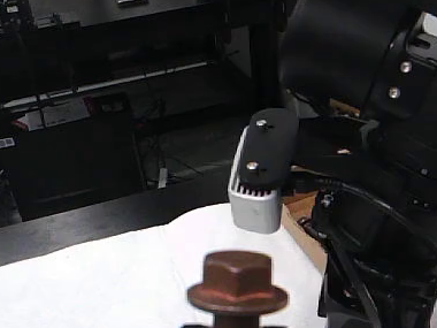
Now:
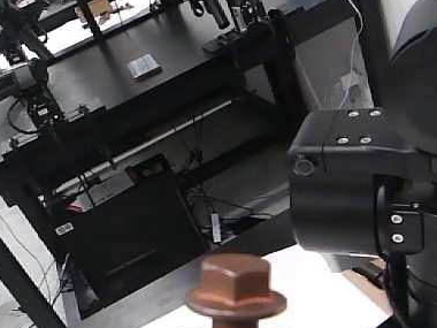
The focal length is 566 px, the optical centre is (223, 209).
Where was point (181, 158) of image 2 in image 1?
[143, 104]
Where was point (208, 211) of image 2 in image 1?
[158, 165]
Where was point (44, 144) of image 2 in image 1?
[5, 44]
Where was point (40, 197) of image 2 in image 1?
out of view
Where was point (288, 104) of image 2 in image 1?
[264, 77]
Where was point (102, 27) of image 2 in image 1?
out of view
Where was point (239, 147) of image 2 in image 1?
[204, 110]
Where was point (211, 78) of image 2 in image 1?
[196, 25]
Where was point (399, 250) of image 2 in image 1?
moved
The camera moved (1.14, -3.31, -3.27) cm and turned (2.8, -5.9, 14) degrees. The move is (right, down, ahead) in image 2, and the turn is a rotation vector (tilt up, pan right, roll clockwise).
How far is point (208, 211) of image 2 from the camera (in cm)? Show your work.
Same point in image 1: (158, 165)
Lens distortion: small
With the camera's turn undone = (158, 165) rotated by (-2.8, 5.9, -14) degrees = (211, 203)
Disparity in y = 203 − 211 = -8 px, too small to triangulate
Depth by eye ≈ 215.0 cm
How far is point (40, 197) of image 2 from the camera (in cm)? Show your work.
Same point in image 1: out of view, so can't triangulate
Depth by eye ≈ 220.4 cm
